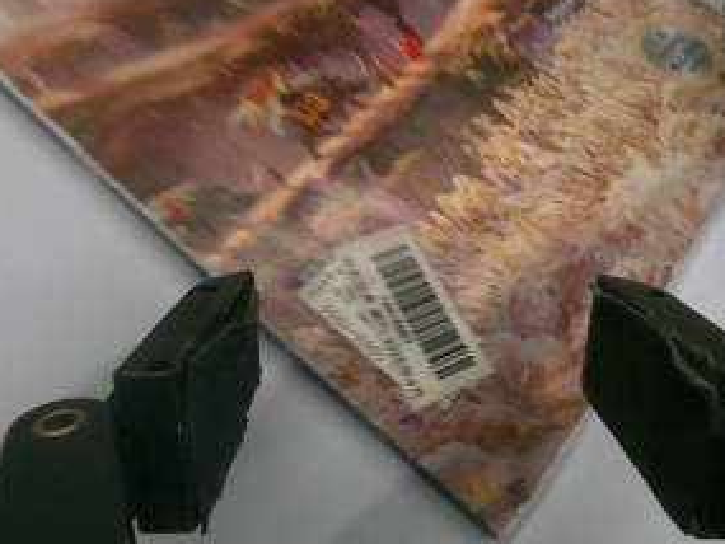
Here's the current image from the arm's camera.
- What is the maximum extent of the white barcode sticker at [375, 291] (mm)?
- Best guess, 43 millimeters.
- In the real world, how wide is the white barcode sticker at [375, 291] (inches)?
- I'd estimate 1.0 inches.
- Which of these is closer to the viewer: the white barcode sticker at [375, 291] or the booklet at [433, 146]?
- Pretty sure it's the white barcode sticker.
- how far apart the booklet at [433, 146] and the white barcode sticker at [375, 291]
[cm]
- My estimate is 4.7 centimeters.
